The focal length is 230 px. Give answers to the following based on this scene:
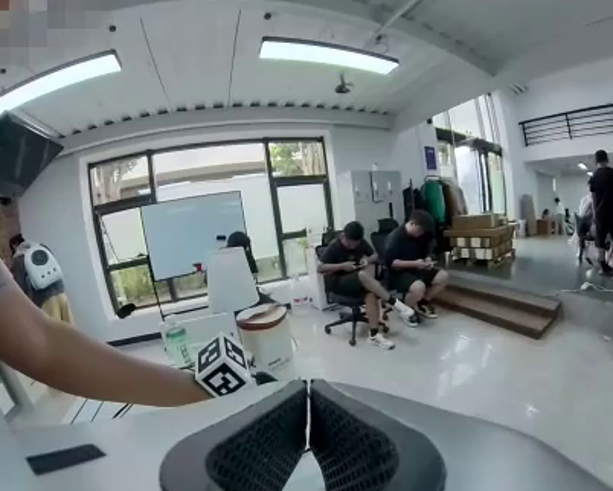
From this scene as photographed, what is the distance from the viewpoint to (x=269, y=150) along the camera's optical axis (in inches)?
134.66

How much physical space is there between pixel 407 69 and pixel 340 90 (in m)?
1.028

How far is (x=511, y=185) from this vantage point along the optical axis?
17.516 feet

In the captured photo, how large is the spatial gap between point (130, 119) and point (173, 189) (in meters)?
1.105

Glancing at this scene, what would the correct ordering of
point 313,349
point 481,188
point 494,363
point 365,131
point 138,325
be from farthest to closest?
point 481,188
point 365,131
point 138,325
point 313,349
point 494,363

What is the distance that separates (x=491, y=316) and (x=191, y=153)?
169.30 inches

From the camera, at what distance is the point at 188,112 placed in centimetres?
263.8

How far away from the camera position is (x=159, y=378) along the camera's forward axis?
11.86 inches

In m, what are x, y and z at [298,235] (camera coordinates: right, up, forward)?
(-0.134, 0.160, 3.684)

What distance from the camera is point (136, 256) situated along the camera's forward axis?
2.874 metres

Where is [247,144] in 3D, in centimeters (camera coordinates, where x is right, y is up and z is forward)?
(-87.3, 153.6, 331.9)

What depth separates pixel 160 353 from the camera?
237.1 cm

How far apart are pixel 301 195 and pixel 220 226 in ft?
4.836

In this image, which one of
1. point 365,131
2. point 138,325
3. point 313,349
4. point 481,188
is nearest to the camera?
point 313,349

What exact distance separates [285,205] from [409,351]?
265.8 cm

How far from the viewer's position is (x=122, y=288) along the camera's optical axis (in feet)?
9.177

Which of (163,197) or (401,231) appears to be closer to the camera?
(401,231)

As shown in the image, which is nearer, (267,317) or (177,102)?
(267,317)

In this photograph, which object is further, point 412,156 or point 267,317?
point 412,156

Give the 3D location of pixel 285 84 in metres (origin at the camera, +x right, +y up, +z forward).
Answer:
(-0.242, 1.951, 2.530)

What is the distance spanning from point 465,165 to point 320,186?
3.789 metres

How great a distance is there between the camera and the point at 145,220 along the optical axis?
7.681ft

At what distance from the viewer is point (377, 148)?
375.8 cm
